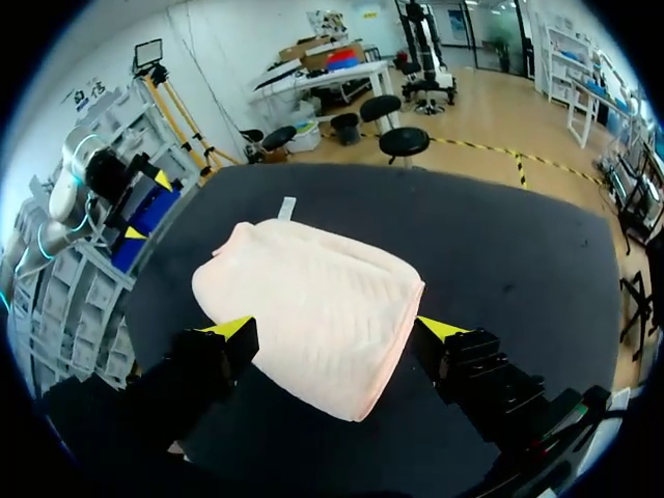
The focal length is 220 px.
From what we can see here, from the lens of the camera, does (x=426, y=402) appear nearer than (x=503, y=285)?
Yes

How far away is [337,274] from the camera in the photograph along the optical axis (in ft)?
0.938

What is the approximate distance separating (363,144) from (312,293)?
180.4cm

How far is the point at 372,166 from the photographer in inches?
16.22

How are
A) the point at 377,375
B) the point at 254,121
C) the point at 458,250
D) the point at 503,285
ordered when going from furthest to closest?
the point at 254,121 → the point at 458,250 → the point at 503,285 → the point at 377,375

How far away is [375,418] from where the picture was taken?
18.4cm

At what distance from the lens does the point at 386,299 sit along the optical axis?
23.0 cm

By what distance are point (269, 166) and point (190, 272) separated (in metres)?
0.353

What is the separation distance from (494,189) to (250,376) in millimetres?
481

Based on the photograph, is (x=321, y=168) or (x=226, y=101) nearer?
(x=321, y=168)

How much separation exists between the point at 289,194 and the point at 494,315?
0.427 meters

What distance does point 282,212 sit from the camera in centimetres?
42.4

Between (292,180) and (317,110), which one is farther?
(317,110)

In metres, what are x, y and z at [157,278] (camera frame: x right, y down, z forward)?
(-0.547, 0.096, 0.493)

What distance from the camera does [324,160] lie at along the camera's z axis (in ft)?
6.024

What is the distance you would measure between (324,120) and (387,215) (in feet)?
6.938

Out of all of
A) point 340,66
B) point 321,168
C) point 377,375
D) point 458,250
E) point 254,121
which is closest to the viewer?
point 377,375

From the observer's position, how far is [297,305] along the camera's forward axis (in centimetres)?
26.5

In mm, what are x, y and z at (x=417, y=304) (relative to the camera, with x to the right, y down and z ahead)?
(83, 60, 210)

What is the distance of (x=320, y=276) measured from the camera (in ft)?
0.950

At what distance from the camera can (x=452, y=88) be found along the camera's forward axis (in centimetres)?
184.4

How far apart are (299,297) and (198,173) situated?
1.886 metres

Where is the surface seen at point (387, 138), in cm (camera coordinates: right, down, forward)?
(29.2, -62.9, 113.8)
